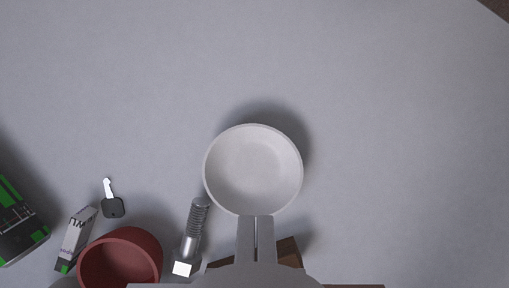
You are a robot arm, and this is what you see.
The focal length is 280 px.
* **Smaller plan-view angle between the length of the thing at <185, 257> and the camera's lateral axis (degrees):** 74
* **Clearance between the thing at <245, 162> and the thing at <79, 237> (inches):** 5
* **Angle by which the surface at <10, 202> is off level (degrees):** 85
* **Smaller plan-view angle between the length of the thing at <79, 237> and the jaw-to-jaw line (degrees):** 65
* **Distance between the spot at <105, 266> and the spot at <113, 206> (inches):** 3
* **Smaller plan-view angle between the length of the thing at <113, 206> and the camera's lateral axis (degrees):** 86
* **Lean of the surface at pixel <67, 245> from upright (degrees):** 90
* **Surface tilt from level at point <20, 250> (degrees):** 40
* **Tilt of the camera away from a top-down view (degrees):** 14
